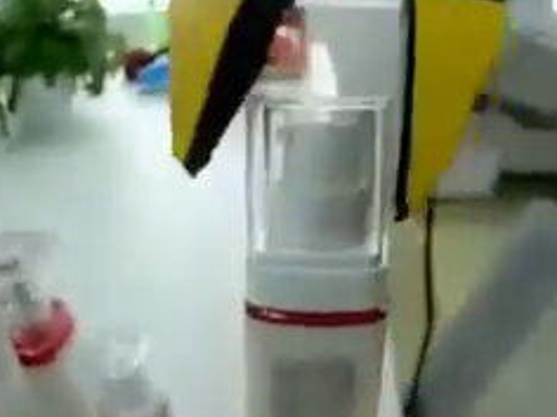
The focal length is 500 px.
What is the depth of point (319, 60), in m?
1.469
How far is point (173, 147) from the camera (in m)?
0.106
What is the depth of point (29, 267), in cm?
20.3
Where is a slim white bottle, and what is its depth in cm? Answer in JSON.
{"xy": [317, 206], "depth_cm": 8.9}
